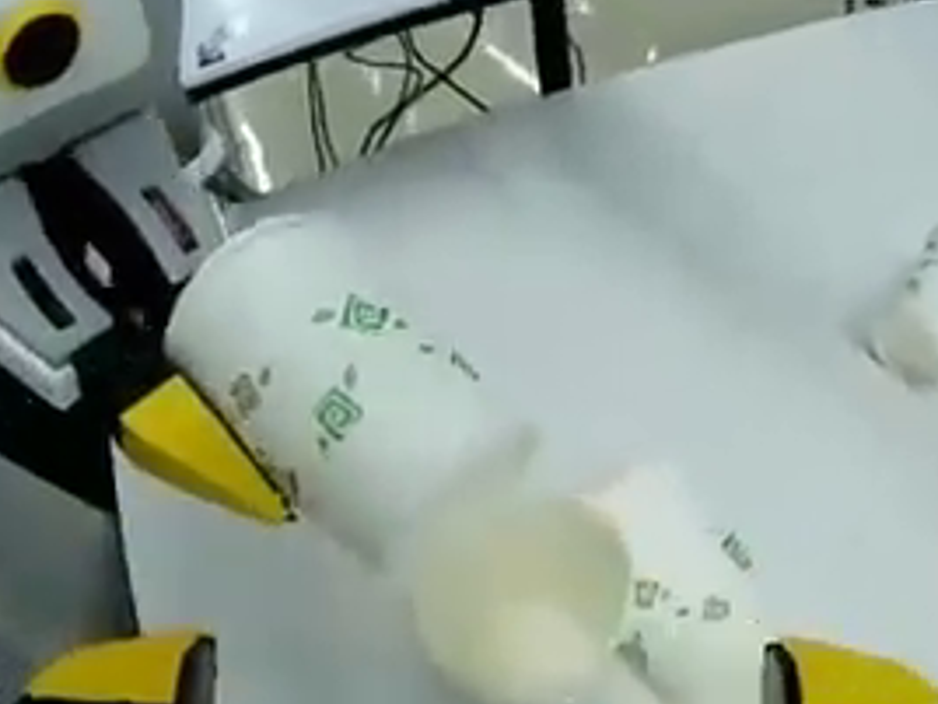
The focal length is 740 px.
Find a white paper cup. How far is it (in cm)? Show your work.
Position in the image: (376, 425)
Endpoints: (263, 468), (419, 327)
Size in the image = sqrt((419 - 263)^2 + (468 - 327)^2) = 210 px
Real size ≈ 5.2 cm
Depth = focal length * real size / size in the image = 740 * 5.2 / 210 = 18.3 cm
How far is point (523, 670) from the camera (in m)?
0.20
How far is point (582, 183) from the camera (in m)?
0.56
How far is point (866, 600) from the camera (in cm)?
28.2
